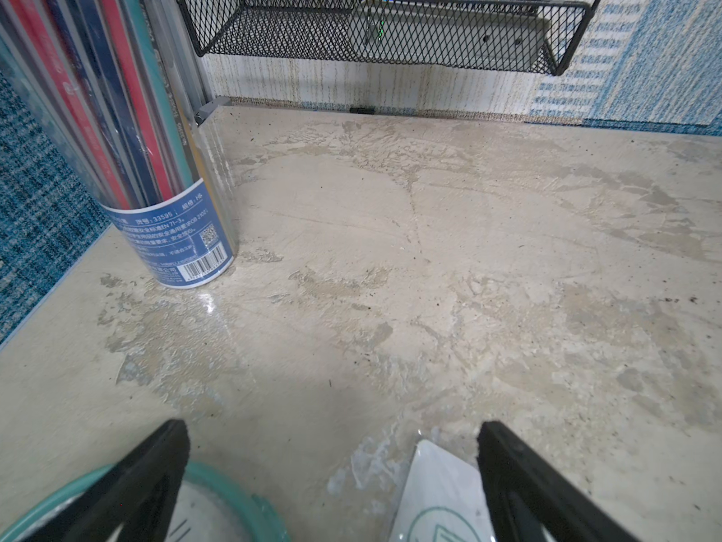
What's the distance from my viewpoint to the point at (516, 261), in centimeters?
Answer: approximately 23.6 cm
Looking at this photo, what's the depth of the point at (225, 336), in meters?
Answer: approximately 0.195 m
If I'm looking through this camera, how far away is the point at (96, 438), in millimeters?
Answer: approximately 157 mm
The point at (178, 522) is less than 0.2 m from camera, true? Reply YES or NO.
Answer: YES
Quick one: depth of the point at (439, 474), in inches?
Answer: approximately 5.9 in
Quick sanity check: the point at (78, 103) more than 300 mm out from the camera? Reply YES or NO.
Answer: NO
